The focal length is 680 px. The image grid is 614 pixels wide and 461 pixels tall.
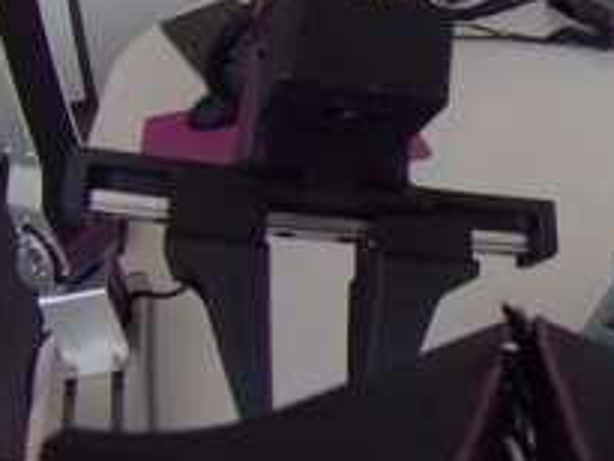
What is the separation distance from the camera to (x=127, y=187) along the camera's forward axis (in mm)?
211

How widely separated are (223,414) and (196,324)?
0.109m

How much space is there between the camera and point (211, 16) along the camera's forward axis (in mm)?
1285

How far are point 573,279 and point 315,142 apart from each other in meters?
0.443

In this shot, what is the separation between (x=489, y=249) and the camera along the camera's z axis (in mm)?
224

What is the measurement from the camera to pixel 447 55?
0.536 feet

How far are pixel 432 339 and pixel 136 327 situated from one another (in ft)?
0.782

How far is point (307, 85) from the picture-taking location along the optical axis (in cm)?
16.3

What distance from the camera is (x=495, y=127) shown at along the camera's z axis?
0.824m

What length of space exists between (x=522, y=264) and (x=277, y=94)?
110mm

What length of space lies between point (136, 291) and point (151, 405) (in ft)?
0.347

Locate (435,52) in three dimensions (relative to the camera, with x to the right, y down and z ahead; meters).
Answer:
(0.031, -0.044, 0.163)

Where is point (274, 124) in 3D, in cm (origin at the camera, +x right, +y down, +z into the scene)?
(-1.0, -2.9, 19.0)

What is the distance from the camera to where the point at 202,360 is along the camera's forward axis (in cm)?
55.4

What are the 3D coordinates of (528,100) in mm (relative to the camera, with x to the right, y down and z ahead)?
(298, -177, 877)

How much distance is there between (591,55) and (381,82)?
3.196ft

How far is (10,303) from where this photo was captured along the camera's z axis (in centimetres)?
204.7

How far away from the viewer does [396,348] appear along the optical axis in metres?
0.200
